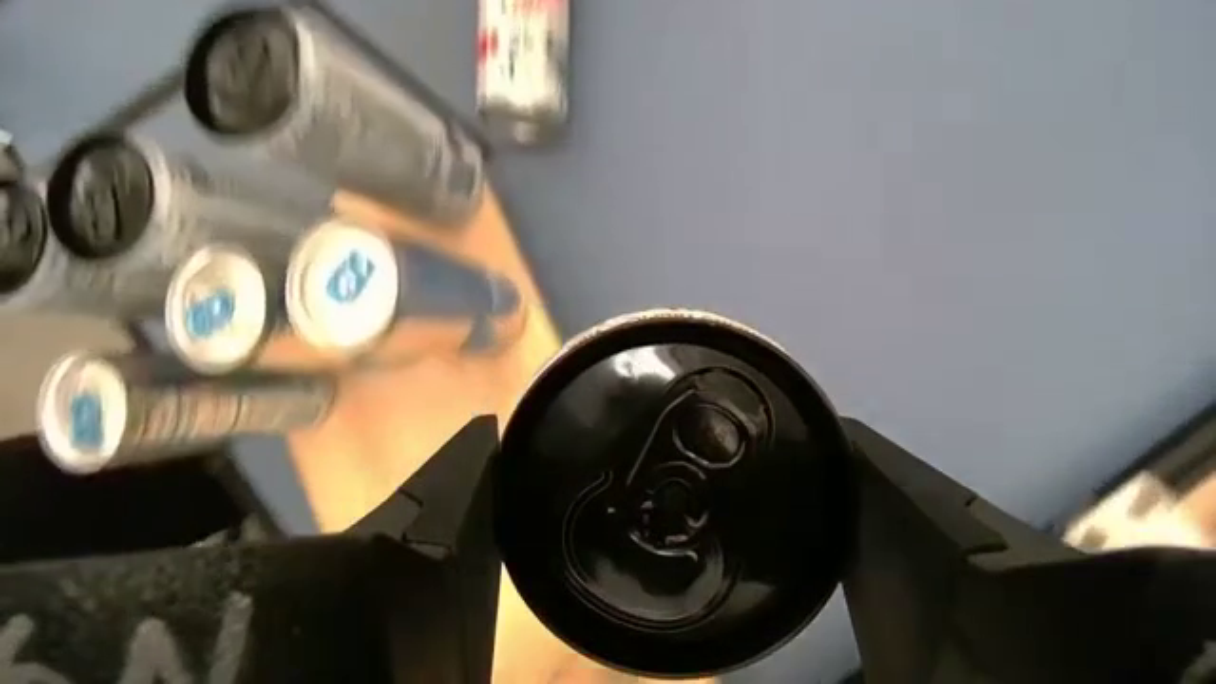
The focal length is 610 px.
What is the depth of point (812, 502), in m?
0.090
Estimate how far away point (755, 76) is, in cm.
37.8
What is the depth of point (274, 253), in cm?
28.7
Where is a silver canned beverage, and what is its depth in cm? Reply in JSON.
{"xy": [386, 295], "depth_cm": 23.1}
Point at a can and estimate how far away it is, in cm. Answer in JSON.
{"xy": [293, 95], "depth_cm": 22.5}
